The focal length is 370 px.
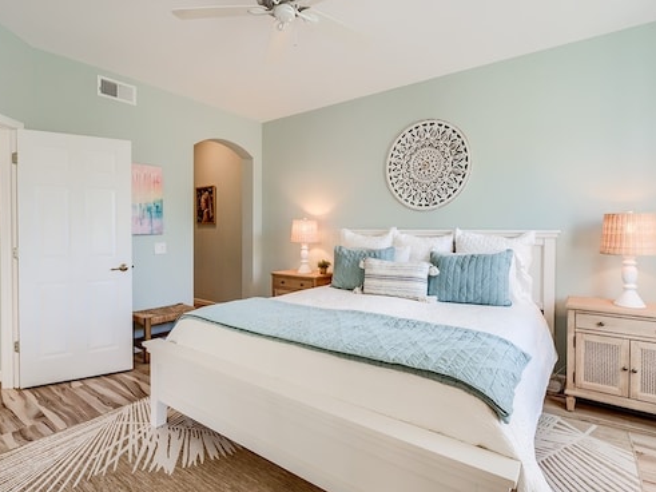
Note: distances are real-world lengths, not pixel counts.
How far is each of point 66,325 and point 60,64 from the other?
226 centimetres

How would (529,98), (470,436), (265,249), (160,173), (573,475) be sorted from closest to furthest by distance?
(470,436) < (573,475) < (529,98) < (160,173) < (265,249)

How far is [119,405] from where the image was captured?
277cm

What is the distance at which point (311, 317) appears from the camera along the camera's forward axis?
218 cm

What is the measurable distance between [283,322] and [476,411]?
111 cm

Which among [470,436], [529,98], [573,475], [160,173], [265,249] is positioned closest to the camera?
[470,436]

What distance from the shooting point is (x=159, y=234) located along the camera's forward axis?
4.08m

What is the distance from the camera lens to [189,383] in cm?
220

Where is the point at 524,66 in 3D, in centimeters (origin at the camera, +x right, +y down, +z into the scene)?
(168, -154, 300)

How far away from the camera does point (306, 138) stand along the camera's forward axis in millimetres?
4576

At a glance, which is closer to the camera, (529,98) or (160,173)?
(529,98)

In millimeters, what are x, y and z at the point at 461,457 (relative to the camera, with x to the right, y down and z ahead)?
(448, 704, 1236)

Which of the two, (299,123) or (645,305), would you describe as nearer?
(645,305)

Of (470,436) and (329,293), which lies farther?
(329,293)

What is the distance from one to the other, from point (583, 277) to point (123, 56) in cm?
428

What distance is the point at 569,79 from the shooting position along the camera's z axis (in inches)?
111

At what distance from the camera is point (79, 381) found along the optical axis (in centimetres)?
321

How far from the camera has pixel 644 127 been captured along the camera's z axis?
100 inches

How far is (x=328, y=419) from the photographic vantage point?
1552 millimetres

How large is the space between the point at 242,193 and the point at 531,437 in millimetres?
4538

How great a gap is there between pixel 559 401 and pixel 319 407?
2.14 meters

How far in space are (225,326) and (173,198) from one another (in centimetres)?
253

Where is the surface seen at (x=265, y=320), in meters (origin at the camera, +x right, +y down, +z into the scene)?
(-0.36, 0.42, 2.16)
